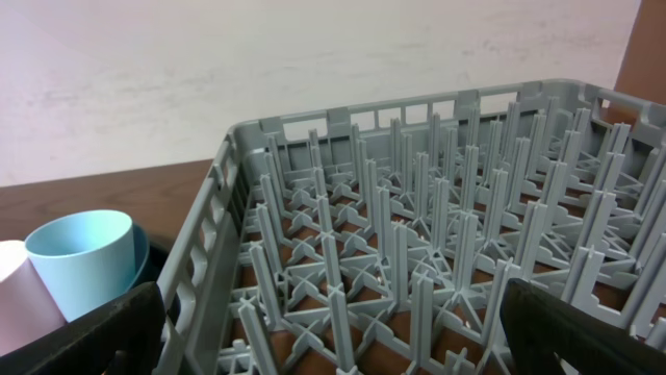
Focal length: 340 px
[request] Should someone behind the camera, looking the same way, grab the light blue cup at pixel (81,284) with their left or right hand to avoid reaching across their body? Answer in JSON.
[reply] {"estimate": "left"}
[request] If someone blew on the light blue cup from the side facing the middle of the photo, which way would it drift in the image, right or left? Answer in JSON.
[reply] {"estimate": "left"}
